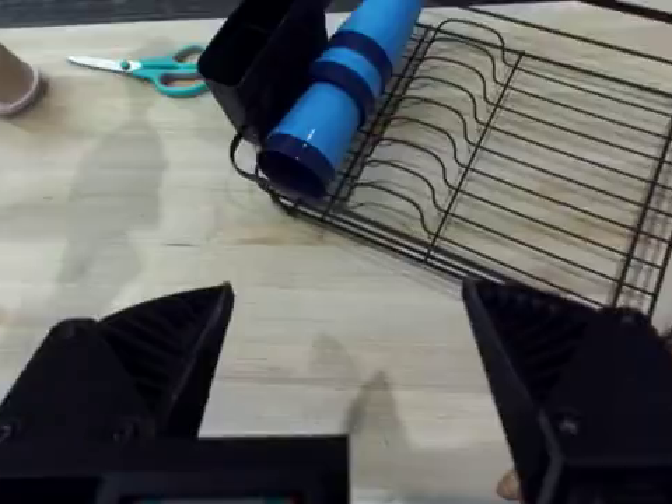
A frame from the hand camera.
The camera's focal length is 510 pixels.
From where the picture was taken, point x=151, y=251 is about 54 cm away.
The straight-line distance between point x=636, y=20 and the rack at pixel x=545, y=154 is 21 cm.
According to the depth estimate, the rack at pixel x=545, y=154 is 52 cm from the camera.
